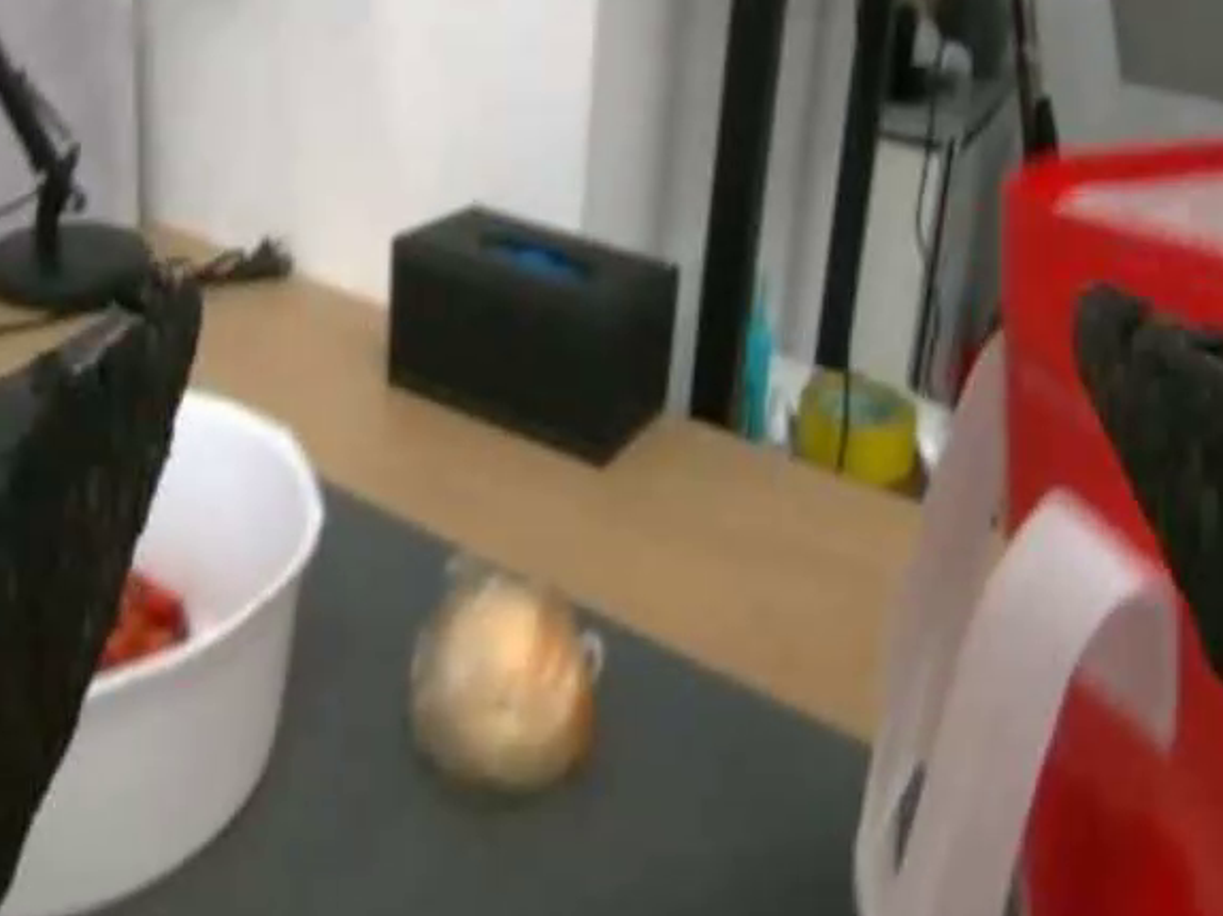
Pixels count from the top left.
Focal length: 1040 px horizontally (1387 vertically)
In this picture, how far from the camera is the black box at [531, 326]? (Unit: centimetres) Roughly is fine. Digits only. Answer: 77
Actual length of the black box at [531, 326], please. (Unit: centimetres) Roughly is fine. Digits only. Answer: 23
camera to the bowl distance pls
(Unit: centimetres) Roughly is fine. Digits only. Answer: 39
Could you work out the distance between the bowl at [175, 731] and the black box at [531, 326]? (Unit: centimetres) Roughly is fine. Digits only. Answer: 42
